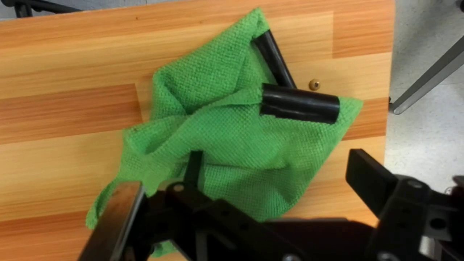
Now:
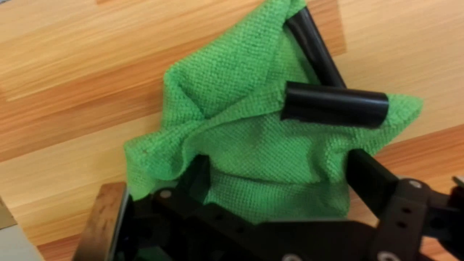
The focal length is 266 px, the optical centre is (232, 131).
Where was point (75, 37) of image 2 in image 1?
out of view
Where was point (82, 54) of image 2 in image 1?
out of view
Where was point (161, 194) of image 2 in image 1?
on the gripper
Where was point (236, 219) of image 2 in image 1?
on the gripper
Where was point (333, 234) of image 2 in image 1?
on the gripper
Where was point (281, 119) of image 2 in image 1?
moved
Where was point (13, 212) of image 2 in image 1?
out of view
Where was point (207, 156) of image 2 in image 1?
moved
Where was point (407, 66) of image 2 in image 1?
hidden
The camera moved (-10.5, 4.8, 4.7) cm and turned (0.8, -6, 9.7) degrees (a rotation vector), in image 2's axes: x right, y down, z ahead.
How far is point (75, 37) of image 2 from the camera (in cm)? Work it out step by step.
In image 1: out of view, so can't triangulate
Depth by eye ~ 14.3 cm
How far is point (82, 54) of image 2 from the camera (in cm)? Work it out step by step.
In image 1: out of view, so can't triangulate
Depth by eye ~ 14.6 cm
